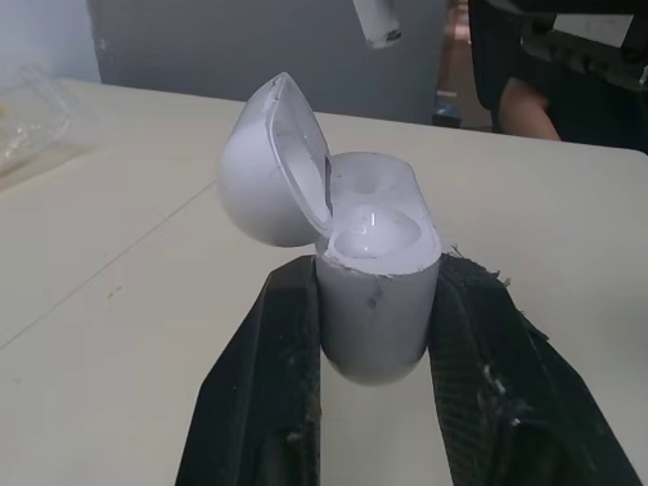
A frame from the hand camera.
**Estimate depth: the point at (522,98). A rough figure will do. Tell me briefly.**
Approximately 81 centimetres.

**Please report the distance between the lens and the point at (116,28). A rough figure will do. Tell me briefly.**
Around 79 centimetres.

**Judging by depth only, is the point at (455,271) nearer to the viewer than the point at (61,144)? True or false?**
true

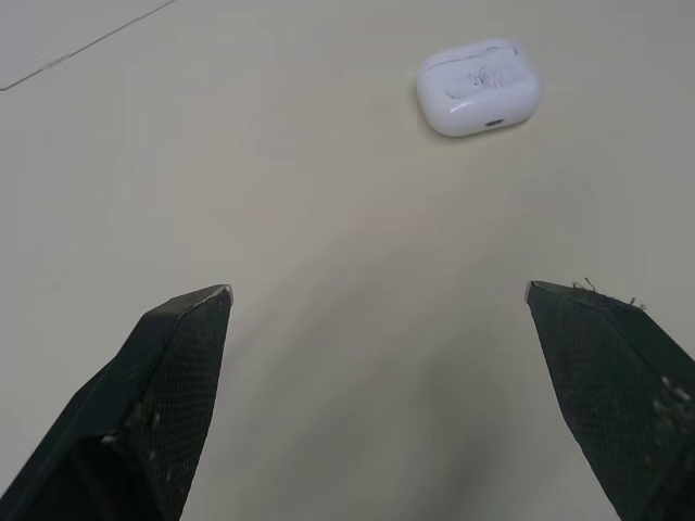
**Estimate depth: the point at (456,52). A rough figure will do. Tell me briefly.**
Approximately 18 centimetres.

**Please report the distance between the lens and the point at (189,310). A rough figure will do. Tell me briefly.**
Around 8 centimetres.

**Judging by depth only, is the point at (517,124) nearer to the viewer than the point at (369,271)? True or false?**
false

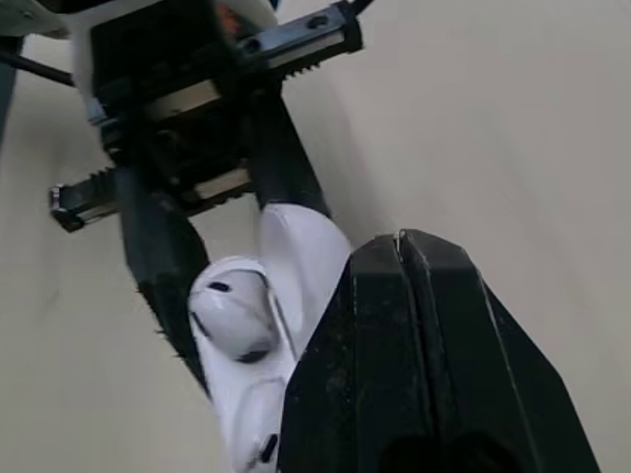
**Estimate depth: the point at (147,23). A rough figure will do. Tell me briefly.**
Approximately 16 centimetres.

**Please report the distance between the lens and the point at (175,310). A rough figure will do. Tell me briefly.**
Around 14 centimetres.

**Judging by depth only, is the point at (616,17) nearer to the viewer than the point at (237,179)? True or false?**
false

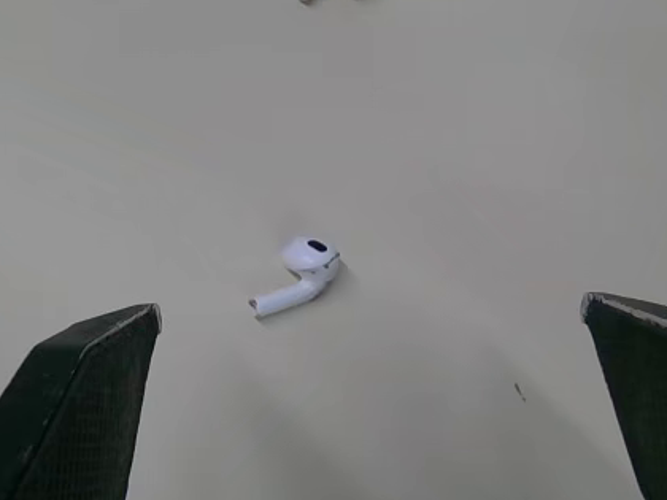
**Estimate depth: the point at (296,402). A rough figure will do. Tell me briefly.**
Approximately 17 centimetres.

**Please report the distance between the lens and the point at (137,403). A rough figure will do. Tell me briefly.**
Around 9 centimetres.

**Judging by depth only, is the point at (246,303) nearer to the viewer than the point at (34,424)? True or false?**
false

